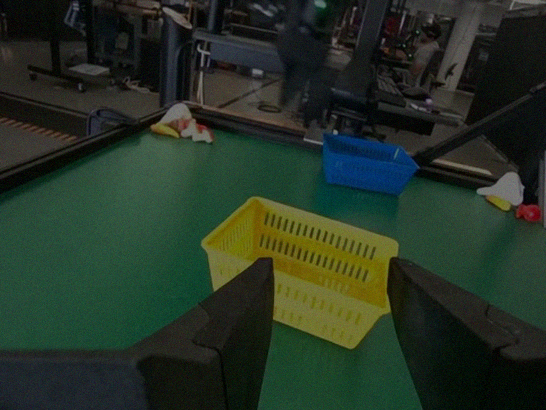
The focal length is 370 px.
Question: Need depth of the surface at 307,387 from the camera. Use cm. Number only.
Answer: 26.5

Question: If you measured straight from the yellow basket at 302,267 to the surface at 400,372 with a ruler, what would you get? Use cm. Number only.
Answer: 13.7

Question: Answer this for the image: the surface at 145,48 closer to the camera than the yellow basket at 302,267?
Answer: No.

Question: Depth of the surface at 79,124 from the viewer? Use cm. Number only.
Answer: 296.5

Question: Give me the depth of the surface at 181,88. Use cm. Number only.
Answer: 97.5

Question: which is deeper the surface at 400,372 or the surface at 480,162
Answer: surface at 480,162

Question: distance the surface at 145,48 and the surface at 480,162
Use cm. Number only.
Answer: 343.5

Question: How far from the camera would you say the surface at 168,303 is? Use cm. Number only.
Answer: 32.4

